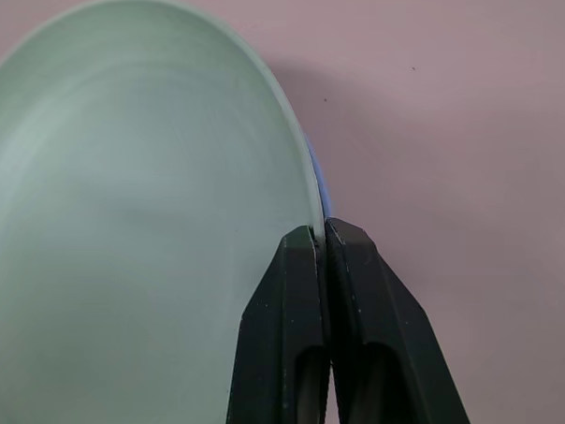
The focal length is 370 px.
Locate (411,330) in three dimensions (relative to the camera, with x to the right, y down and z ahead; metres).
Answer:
(0.022, 0.020, 0.063)

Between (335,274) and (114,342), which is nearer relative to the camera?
(335,274)

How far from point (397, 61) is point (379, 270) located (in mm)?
148

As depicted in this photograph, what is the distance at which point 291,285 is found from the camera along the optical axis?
0.229 feet

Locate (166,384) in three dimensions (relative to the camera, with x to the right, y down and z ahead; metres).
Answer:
(-0.038, 0.057, 0.121)

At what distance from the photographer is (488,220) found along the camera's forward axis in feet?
0.521

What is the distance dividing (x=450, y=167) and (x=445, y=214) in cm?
2.3

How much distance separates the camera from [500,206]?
0.525ft

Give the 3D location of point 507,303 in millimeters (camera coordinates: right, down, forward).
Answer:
(91, 37, 147)

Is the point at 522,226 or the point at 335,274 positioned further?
the point at 522,226

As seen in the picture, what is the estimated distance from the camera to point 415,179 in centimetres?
16.8

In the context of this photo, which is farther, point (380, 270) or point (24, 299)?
point (24, 299)

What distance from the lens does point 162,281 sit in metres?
0.127

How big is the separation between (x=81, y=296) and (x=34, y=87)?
0.308ft

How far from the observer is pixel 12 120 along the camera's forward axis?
6.50 inches

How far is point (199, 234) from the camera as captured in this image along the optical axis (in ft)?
0.410

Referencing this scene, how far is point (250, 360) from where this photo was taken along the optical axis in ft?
0.199

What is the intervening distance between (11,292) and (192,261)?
0.313 feet

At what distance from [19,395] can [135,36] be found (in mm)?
149

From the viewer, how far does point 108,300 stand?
13.5 centimetres

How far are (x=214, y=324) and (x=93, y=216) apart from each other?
7.1 centimetres
